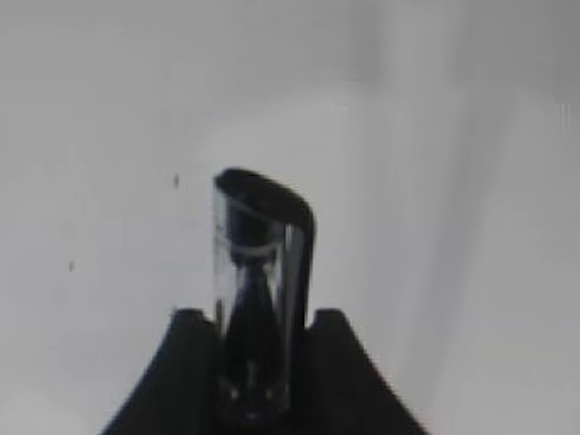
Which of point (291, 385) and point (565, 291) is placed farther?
point (565, 291)

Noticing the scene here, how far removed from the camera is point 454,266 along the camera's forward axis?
0.743 ft

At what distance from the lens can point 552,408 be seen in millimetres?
230

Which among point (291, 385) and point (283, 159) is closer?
point (291, 385)

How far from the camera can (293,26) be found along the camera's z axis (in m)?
0.219

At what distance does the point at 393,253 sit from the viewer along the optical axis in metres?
0.226

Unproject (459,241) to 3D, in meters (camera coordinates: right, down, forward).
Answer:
(0.045, 0.006, 0.226)

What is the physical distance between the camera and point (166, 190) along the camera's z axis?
0.740ft

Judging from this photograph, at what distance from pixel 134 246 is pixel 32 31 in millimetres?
65

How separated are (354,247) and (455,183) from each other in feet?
0.106

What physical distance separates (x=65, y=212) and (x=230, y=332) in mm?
135

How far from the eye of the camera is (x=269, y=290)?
0.339 ft

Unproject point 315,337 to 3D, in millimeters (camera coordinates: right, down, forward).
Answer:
(3, 15, 104)

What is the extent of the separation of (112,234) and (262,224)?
135 millimetres

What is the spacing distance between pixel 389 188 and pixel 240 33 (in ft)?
0.190

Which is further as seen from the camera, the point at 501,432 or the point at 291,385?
the point at 501,432

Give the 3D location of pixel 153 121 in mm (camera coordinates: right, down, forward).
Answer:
(-37, -26, 223)

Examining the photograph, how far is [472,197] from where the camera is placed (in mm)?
224

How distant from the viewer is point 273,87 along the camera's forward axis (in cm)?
22.2

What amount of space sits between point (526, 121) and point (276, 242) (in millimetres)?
139

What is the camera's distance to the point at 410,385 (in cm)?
23.0
